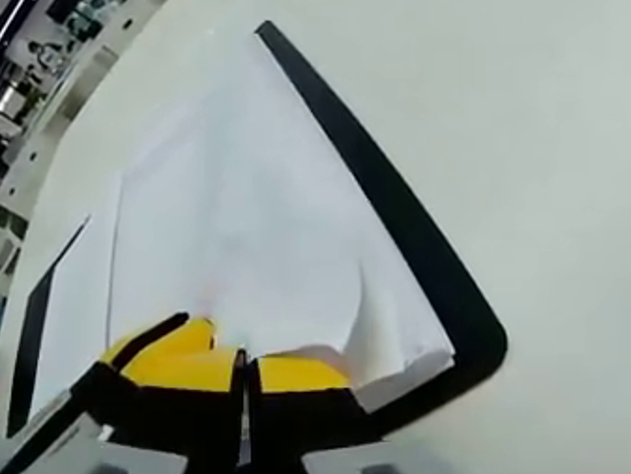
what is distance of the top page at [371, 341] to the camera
11.7 centimetres.

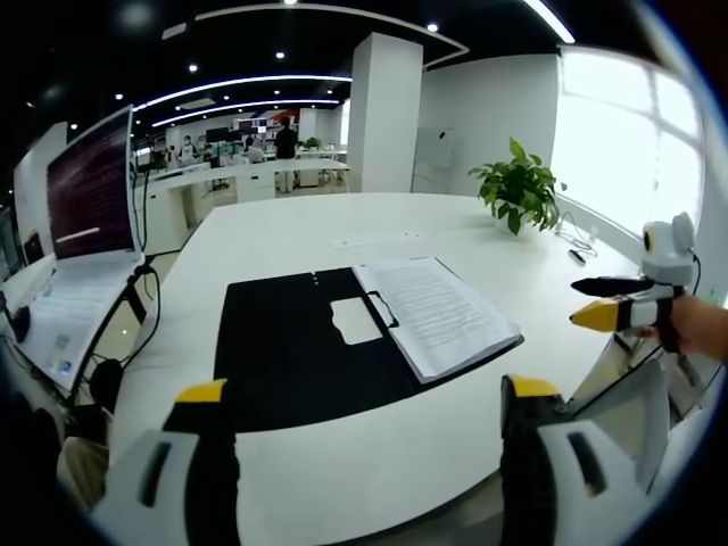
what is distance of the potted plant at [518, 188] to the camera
73.5 centimetres.

